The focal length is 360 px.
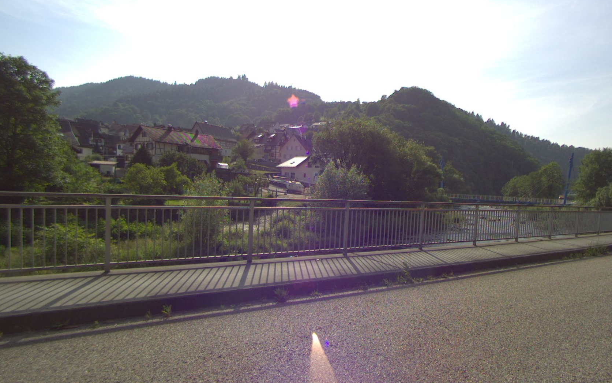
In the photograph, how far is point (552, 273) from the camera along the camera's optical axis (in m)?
7.31

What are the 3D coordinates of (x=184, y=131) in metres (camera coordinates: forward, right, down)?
(77.08, -25.66, -12.24)

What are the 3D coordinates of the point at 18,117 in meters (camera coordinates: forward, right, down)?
(29.40, -23.06, -5.71)

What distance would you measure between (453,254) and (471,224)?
9.66 feet

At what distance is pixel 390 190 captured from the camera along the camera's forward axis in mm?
63749

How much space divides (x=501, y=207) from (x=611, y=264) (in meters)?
3.31

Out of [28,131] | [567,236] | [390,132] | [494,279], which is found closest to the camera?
[494,279]

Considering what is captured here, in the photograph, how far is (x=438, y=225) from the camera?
9881mm

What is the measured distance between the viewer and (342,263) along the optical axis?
6.74m

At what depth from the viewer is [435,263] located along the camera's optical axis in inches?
294

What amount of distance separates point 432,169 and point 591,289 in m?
63.8

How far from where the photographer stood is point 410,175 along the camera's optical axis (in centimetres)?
6789

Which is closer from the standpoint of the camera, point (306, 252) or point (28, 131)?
point (306, 252)

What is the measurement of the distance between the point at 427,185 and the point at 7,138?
198ft

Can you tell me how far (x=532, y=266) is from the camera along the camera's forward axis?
26.5 feet

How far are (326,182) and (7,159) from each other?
30616mm

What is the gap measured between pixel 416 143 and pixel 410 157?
41.2 feet

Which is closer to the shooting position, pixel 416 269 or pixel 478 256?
pixel 416 269

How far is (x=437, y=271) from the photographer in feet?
23.6

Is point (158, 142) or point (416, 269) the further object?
point (158, 142)

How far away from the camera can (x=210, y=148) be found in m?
78.8

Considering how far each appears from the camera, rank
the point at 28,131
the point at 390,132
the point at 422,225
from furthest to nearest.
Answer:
the point at 390,132 → the point at 28,131 → the point at 422,225

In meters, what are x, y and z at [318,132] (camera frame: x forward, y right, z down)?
(63.14, 2.13, -9.86)
